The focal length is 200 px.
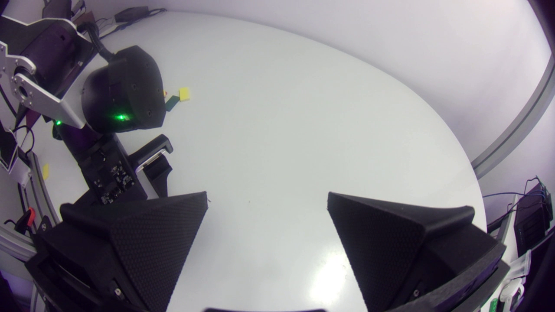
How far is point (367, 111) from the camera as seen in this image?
0.434 meters

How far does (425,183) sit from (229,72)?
52.9 cm

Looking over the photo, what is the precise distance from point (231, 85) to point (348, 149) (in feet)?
0.942

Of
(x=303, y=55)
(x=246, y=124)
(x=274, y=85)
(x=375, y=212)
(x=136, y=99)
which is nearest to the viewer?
(x=375, y=212)

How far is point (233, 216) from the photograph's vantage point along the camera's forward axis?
26.8 centimetres

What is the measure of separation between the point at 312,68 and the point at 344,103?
147mm

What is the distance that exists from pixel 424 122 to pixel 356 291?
497 millimetres

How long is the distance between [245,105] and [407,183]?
37.2 cm

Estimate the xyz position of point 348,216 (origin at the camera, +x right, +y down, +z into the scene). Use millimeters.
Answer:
(38, 34, 86)

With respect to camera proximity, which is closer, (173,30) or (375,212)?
(375,212)

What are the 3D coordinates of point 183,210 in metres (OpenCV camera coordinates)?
(-0.037, 0.028, 0.077)

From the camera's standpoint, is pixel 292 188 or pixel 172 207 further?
pixel 292 188

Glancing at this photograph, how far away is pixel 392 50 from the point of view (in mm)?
527

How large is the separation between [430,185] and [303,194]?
1.012 feet

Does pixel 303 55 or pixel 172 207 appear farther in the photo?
pixel 303 55

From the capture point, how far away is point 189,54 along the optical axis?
1.643ft

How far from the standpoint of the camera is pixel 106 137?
5.33 inches

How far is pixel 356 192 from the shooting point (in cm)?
30.9

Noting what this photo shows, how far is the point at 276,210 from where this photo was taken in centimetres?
28.0

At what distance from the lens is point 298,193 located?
29.9 centimetres

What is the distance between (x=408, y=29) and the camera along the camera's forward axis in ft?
1.444

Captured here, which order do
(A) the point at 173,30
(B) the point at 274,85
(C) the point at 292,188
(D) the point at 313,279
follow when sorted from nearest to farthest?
(D) the point at 313,279 < (C) the point at 292,188 < (B) the point at 274,85 < (A) the point at 173,30

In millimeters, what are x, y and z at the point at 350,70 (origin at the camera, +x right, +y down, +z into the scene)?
(243, -231, 537)
